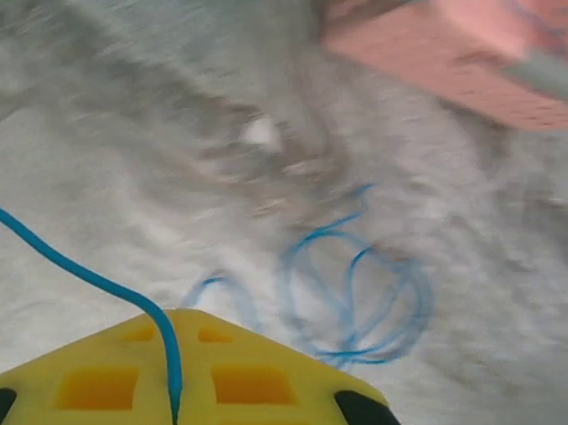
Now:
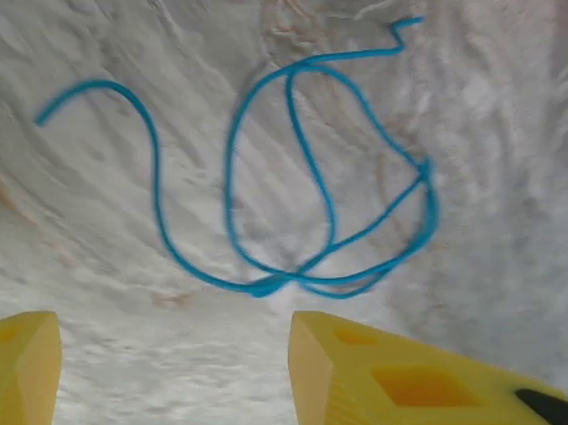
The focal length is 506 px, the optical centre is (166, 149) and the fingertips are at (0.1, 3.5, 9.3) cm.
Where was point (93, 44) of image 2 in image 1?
[203, 263]
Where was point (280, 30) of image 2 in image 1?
[294, 221]
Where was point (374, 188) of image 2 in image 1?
[380, 287]
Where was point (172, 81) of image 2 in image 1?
[247, 266]
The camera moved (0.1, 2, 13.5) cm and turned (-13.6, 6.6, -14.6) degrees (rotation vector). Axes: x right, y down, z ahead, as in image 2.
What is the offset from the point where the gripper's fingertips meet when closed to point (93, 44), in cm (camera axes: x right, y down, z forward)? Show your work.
Same point in image 1: (203, 263)
Lens distortion: small
With the camera's turn undone = (203, 263) rotated by (13.6, -6.6, 14.6) degrees = (131, 140)
Disparity in y = 140 - 44 = 96 px
Pixels from centre = 140 - 149 = -9 px
Depth = (focal length * move down - pixels from centre * move ahead) / disparity = (506 * 2 - (-9) * 13.5) / 96 = (1012 - (-121.5)) / 96 = 1133.5 / 96 = 11.8 cm
Right of the camera = (x - centre x) * depth / focal length = (93 - 166) * 11.8 / 506 = -1.7 cm
Down from the camera = (y - centre y) * depth / focal length = (44 - 149) * 11.8 / 506 = -2.4 cm
Offset = (right, down, depth) - fingertips = (-1.7, -2.4, 11.8) - (0.1, 3.5, 9.3) = (-1.8, -5.9, 2.5) cm
Between the fingers? no
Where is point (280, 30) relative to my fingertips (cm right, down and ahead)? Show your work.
Same point in image 1: (294, 221)
Lens distortion: small
With the camera's turn undone = (294, 221) rotated by (13.6, -6.6, 14.6) degrees = (226, 123)
Disparity in y = 123 - 30 = 93 px
Pixels from centre = 123 - 149 = -26 px
Depth = (focal length * move down - pixels from centre * move ahead) / disparity = (506 * 2 - (-26) * 13.5) / 93 = (1012 - (-351)) / 93 = 1363 / 93 = 14.7 cm
Right of the camera = (x - centre x) * depth / focal length = (280 - 166) * 14.7 / 506 = 3.3 cm
Down from the camera = (y - centre y) * depth / focal length = (30 - 149) * 14.7 / 506 = -3.5 cm
Offset = (right, down, depth) - fingertips = (3.3, -3.5, 14.7) - (0.1, 3.5, 9.3) = (3.2, -7.0, 5.4) cm
Between the fingers? no
